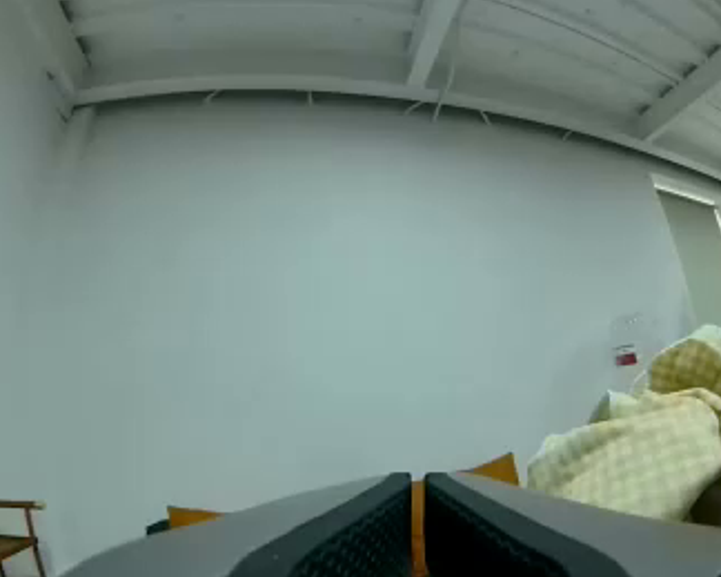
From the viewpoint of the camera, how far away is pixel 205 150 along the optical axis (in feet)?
5.12

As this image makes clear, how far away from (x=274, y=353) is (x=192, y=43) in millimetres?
1592

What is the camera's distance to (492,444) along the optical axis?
1359mm

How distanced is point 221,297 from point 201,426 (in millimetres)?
525

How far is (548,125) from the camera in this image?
6.698ft

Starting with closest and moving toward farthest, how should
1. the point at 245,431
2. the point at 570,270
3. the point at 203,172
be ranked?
the point at 245,431
the point at 203,172
the point at 570,270

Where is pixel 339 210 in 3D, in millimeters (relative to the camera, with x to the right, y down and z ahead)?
(-102, -367, 1573)

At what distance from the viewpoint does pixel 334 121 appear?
1726mm

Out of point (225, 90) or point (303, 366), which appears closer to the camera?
point (303, 366)

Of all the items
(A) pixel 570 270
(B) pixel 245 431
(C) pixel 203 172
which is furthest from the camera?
(A) pixel 570 270

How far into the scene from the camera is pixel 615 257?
1.80 metres

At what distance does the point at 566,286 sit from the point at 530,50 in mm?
1401

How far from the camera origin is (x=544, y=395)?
4.805ft

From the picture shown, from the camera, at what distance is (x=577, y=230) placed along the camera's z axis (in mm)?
1795

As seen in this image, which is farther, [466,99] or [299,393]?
[466,99]

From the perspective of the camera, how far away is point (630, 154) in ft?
7.15

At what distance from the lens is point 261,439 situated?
1240mm

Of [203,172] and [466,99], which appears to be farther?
[466,99]

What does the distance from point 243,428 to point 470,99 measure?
6.671ft

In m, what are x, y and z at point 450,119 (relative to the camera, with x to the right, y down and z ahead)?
(0.521, -1.033, 1.874)

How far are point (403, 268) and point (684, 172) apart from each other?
126.47 inches

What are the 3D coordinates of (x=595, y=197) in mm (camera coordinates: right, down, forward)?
(1569, -648, 1918)

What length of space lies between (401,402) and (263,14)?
1911 millimetres
